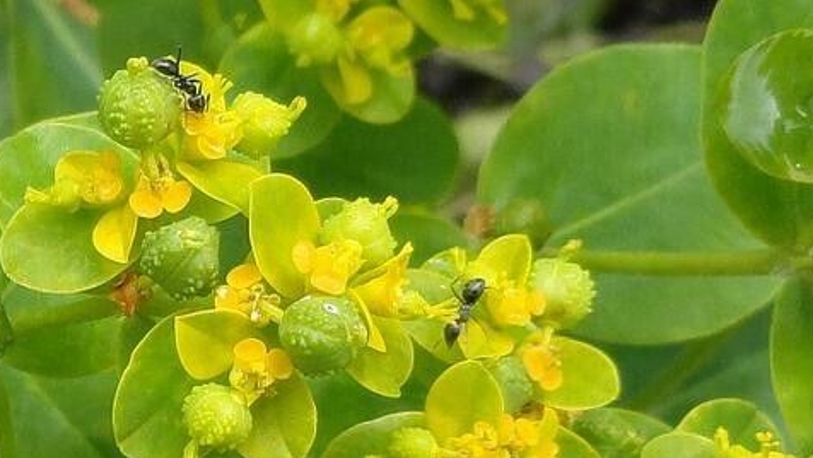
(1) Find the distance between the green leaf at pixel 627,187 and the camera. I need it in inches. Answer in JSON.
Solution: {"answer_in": 6.4}
